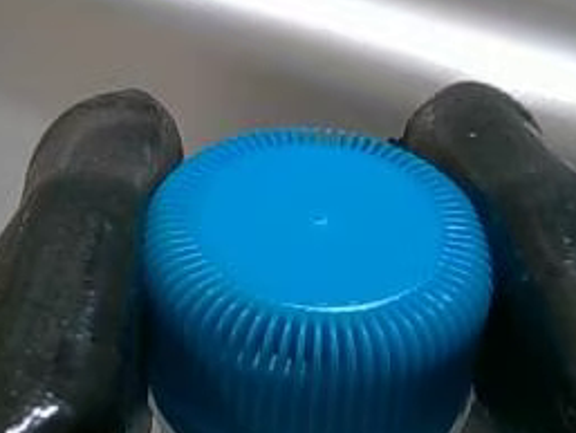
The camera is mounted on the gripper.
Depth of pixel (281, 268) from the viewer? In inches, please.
I'd estimate 2.8 inches.
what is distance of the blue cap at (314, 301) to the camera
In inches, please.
The depth is 2.7 inches.
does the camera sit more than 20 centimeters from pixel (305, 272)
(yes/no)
no
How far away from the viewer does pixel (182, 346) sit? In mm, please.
Close to 71 millimeters.
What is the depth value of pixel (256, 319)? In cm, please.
Roughly 6.8 centimeters from the viewpoint.
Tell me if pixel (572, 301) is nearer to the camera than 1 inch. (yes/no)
no
